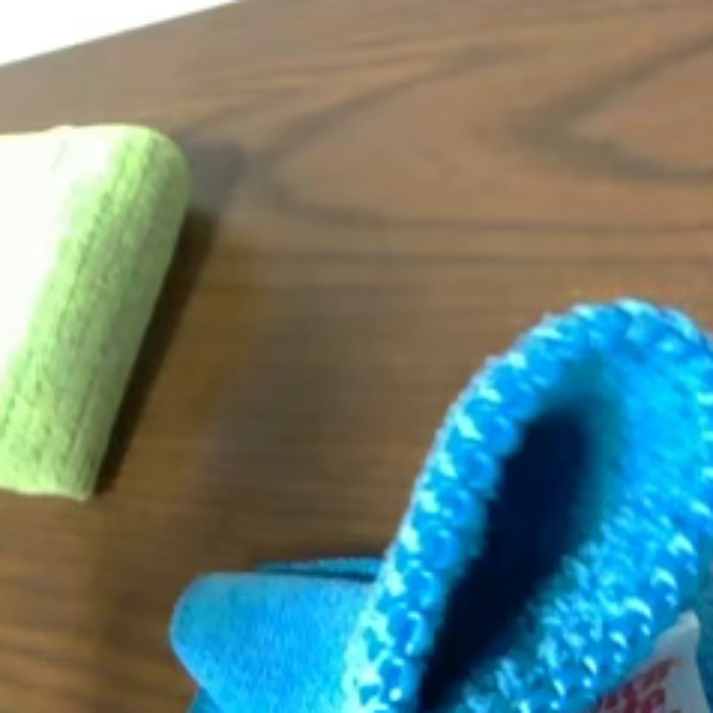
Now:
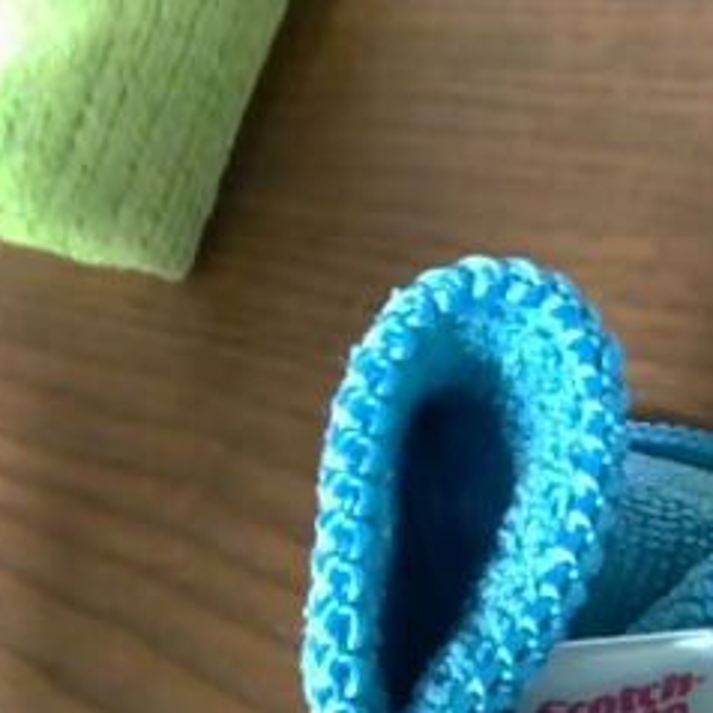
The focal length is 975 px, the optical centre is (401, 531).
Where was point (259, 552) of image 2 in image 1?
[140, 674]
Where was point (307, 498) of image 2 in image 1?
[168, 633]
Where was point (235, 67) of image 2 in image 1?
[115, 358]
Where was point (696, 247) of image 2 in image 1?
[395, 444]
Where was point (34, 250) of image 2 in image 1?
out of view
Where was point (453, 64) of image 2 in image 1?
[255, 342]
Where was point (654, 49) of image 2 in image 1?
[371, 323]
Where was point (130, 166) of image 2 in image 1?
[47, 429]
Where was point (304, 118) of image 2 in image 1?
[165, 384]
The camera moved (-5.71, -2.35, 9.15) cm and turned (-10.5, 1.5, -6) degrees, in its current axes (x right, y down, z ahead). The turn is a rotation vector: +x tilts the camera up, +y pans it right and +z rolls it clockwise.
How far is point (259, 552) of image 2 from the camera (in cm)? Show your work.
Match in image 1: (140, 674)
Lens distortion: small
Corrected for the turn = (140, 674) rotated by (10.5, -1.5, 6) degrees = (110, 466)
Disparity in x = 110 - 259 = -149 px
Pixels from centre = 110 - 401 = -291 px
Depth = (focal length * move right - pixels from centre * move ahead) / disparity = (975 * (-5.71) - (-291) * 9.15) / (-149) = (-5567.25 - (-2662.65)) / (-149) = -2904.6 / (-149) = 19.5 cm
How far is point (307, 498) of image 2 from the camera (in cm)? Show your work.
Match in image 1: (168, 633)
Lens distortion: small
Corrected for the turn = (168, 633) rotated by (10.5, -1.5, 6) degrees = (141, 428)
Disparity in x = 141 - 307 = -166 px
Pixels from centre = 141 - 401 = -260 px
Depth = (focal length * move right - pixels from centre * move ahead) / disparity = (975 * (-5.71) - (-260) * 9.15) / (-166) = (-5567.25 - (-2379)) / (-166) = -3188.25 / (-166) = 19.2 cm
